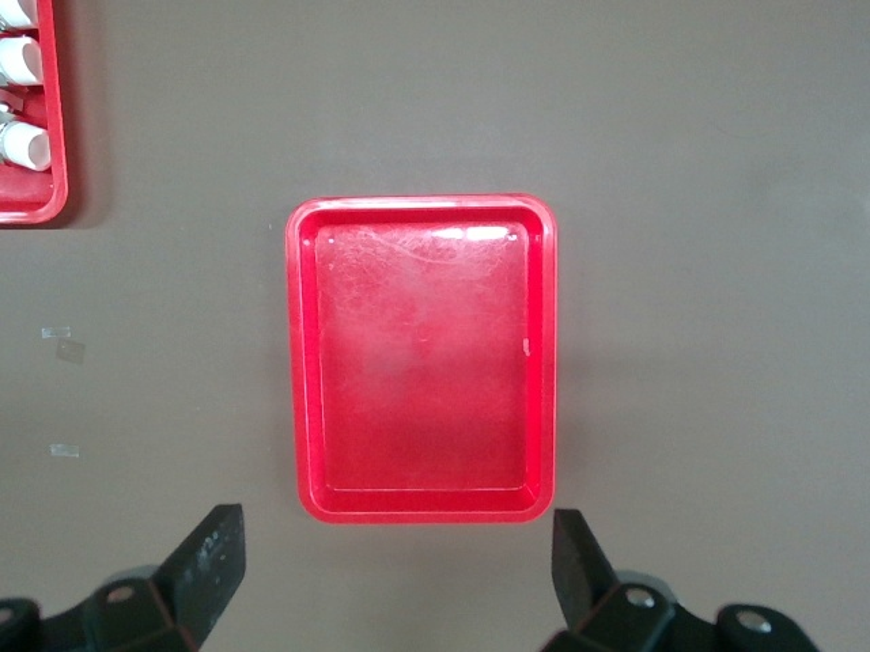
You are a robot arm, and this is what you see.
Measured across, the red tray located at <424, 295> comes to 26.1 cm.
